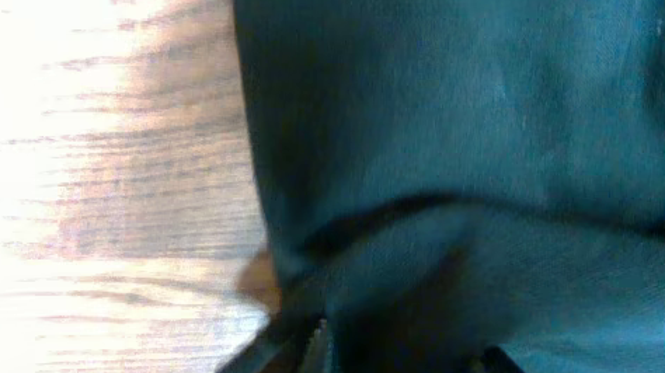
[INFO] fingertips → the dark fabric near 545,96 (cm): 8
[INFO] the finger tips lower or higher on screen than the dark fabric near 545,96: lower
